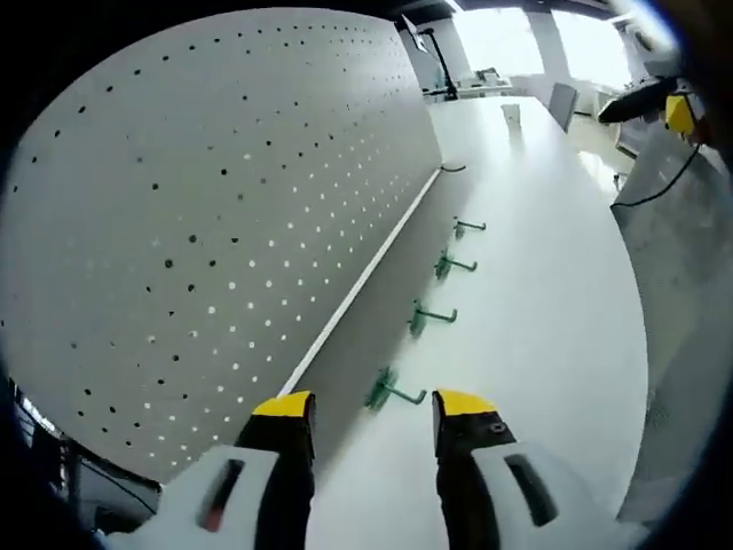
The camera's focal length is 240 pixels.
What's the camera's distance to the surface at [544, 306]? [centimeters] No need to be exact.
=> 19 cm
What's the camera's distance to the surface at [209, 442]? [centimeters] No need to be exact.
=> 15 cm
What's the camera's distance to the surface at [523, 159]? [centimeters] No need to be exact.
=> 41 cm
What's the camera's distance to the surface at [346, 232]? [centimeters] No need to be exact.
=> 28 cm
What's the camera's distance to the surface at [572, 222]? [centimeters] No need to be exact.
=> 25 cm
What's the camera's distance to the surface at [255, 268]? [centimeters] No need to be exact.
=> 19 cm
